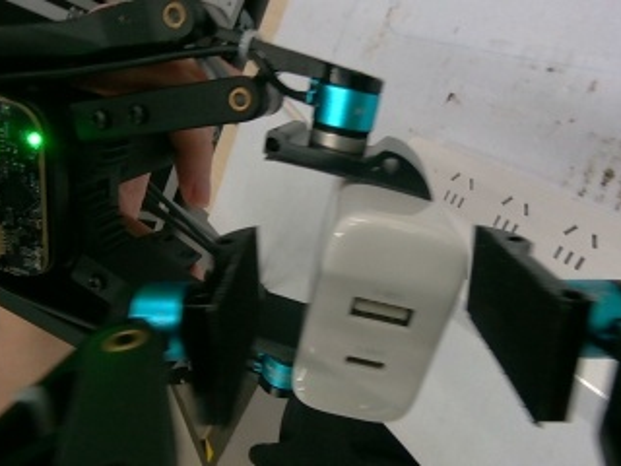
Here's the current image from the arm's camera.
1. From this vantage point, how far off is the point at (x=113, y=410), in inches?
2.6 in
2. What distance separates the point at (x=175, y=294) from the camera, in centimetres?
9.7 cm
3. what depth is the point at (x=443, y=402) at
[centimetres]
30.5 cm
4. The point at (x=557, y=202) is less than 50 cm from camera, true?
Yes
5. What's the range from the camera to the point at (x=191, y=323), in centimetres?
9.3 cm
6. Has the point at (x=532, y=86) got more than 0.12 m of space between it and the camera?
Yes
